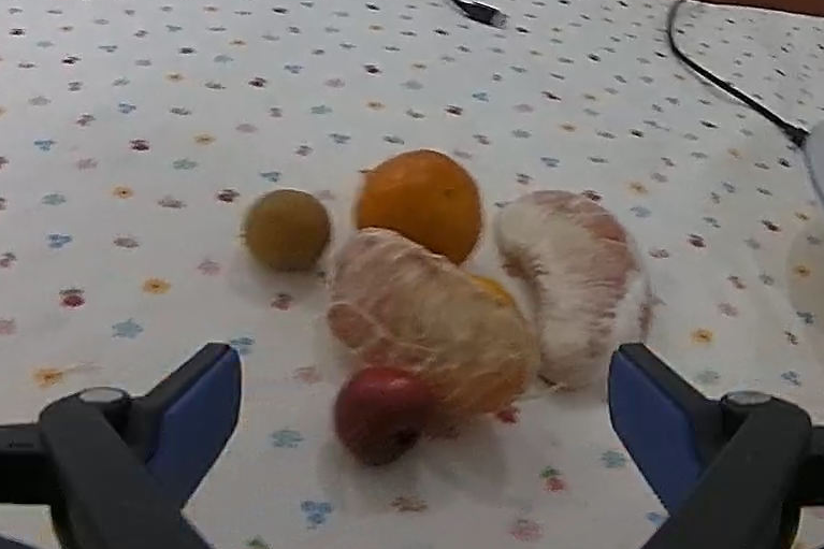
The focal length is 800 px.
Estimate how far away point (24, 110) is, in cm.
29.6
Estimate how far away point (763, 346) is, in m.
0.257
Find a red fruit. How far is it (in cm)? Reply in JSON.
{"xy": [380, 414], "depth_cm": 18.5}
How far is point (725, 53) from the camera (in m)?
0.509
